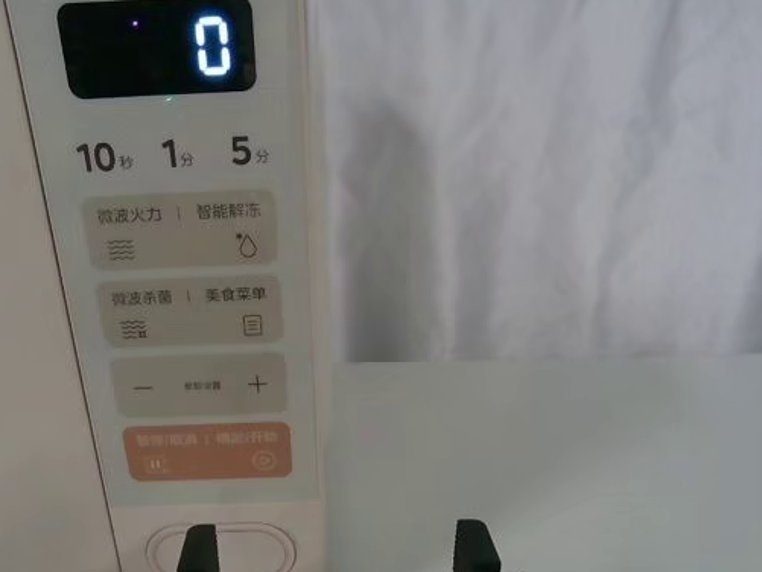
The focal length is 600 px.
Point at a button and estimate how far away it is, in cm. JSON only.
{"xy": [239, 384], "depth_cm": 20.4}
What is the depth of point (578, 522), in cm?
30.6
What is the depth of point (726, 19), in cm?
45.7
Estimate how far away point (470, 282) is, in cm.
54.8
